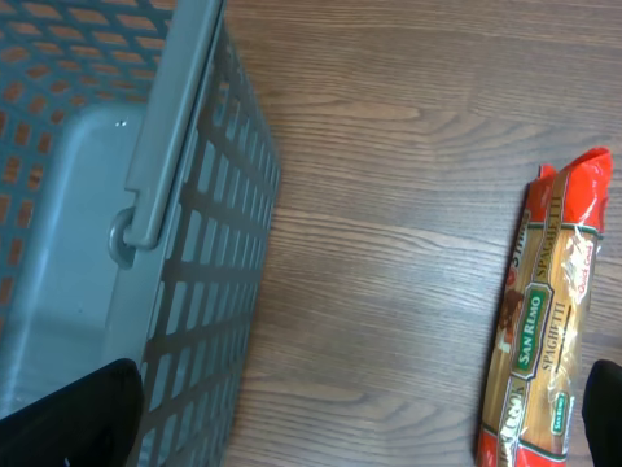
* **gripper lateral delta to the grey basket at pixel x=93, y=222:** left 274 millimetres
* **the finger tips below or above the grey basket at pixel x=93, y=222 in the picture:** below
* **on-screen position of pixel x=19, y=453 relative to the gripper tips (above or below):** below
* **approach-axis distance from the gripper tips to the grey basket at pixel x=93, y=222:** 326 millimetres
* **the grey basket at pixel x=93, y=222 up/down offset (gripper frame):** down 108 millimetres
